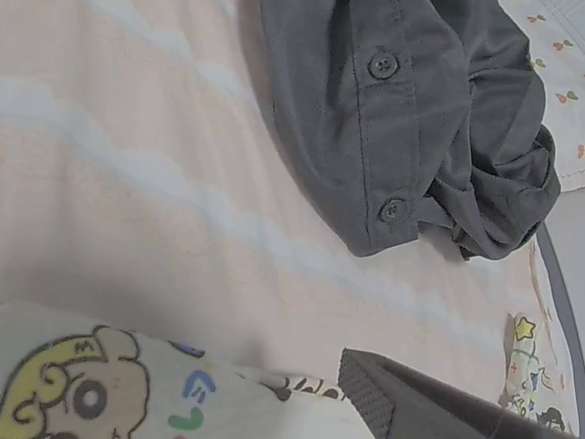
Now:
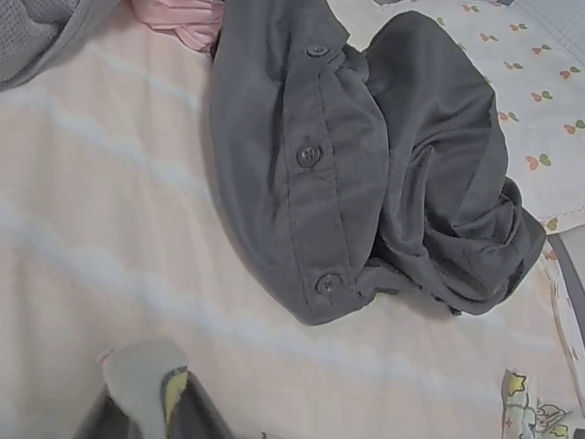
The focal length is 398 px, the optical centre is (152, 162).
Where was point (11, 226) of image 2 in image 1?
[48, 116]
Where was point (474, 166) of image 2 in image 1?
[516, 107]
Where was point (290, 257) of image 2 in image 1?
[356, 178]
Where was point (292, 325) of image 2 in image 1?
[345, 255]
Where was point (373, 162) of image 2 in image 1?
[453, 80]
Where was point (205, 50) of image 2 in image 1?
out of view
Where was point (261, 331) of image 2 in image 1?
[320, 259]
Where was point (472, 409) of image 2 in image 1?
[484, 355]
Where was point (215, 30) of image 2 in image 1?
out of view
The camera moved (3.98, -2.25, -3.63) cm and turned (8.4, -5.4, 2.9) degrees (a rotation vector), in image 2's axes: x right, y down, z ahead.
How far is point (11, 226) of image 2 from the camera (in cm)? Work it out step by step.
In image 1: (48, 116)
Lens distortion: small
Corrected for the turn = (48, 116) rotated by (-8.4, 5.4, -2.9) degrees = (87, 179)
Disparity in x = 87 - 11 = 76 px
Pixels from centre = 87 - 152 = -65 px
Depth = (focal length × move right - pixels from centre × move ahead) / disparity = (398 × 3.98 - (-65) × (-3.63)) / 76 = (1584.04 - 235.95) / 76 = 1348.09 / 76 = 17.7 cm
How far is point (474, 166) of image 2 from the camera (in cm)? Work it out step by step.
In image 1: (516, 107)
Lens distortion: too large to triangulate
Depth by eye ≈ 21.7 cm
